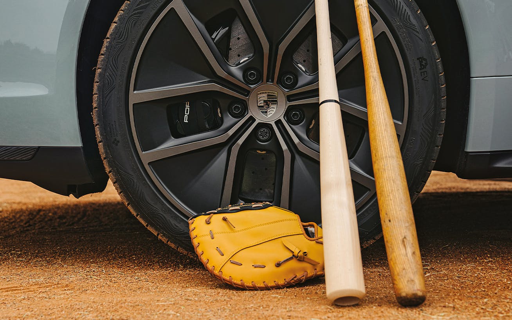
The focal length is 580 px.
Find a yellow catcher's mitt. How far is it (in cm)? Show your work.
Position in the image: (257, 246)
Edge pixels: (190, 235), (322, 256)
Apparent span = √((322 - 190)² + (256 - 235)²) = 134 px
Physical span ≈ 24.5 cm
Distance = focal length × physical span / apparent span = 580 × 24.5 / 134 = 106.0 cm
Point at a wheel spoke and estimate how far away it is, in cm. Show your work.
Position in the image: (179, 91)
Edge pixels: (130, 95), (246, 97)
Apparent span = √((246 - 130)² + (97 - 95)²) = 116 px
Physical span ≈ 22.8 cm
Distance = focal length × physical span / apparent span = 580 × 22.8 / 116 = 114.0 cm
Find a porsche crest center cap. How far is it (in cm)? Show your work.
Position in the image: (267, 103)
Edge pixels: (249, 108), (284, 97)
Apparent span = √((284 - 249)² + (108 - 97)²) = 37 px
Physical span ≈ 7.3 cm
Distance = focal length × physical span / apparent span = 580 × 7.3 / 37 = 114.4 cm
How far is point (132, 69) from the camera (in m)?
1.13
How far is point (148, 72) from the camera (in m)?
1.14
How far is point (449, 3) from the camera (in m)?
1.13
